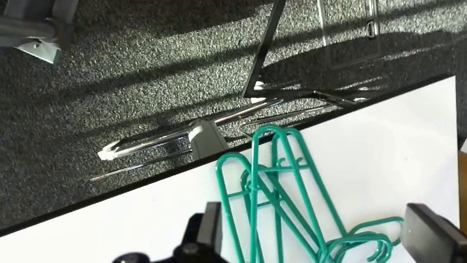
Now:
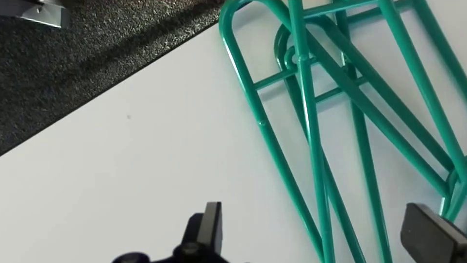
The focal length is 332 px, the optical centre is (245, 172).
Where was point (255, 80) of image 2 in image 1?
[228, 193]
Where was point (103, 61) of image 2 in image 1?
[80, 95]
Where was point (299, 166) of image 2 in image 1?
[243, 237]
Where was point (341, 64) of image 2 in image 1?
[271, 191]
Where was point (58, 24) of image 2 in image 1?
[49, 62]
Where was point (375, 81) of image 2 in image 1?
[287, 200]
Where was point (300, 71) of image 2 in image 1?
[251, 195]
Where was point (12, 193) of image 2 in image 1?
[71, 235]
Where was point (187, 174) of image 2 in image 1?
[180, 235]
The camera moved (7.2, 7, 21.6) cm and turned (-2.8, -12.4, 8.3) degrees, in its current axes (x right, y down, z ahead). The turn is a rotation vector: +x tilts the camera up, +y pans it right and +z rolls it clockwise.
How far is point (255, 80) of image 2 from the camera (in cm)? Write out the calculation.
In image 1: (228, 193)
Lens distortion: small
Without the rotation = (228, 193) rotated by (2.8, 12.4, -8.3) degrees = (302, 174)
Parallax in y = 174 - 80 = 94 px
Pixels from centre = 174 - 172 = 2 px
Depth = (focal length * move down - pixels from centre * move ahead) / parallax = (332 * 7 - 2 * 21.6) / 94 = (2324 - 43.2) / 94 = 2280.8 / 94 = 24.3 cm
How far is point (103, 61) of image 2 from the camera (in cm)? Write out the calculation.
In image 1: (80, 95)
Lens distortion: small
Without the rotation = (80, 95) rotated by (2.8, 12.4, -8.3) degrees = (151, 103)
Parallax in x = 151 - 103 = 48 px
Pixels from centre = 151 - 245 = -94 px
Depth = (focal length * move right - pixels from centre * move ahead) / parallax = (332 * 7.2 - (-94) * 21.6) / 48 = (2390.4 - (-2030.4)) / 48 = 4420.8 / 48 = 92.1 cm
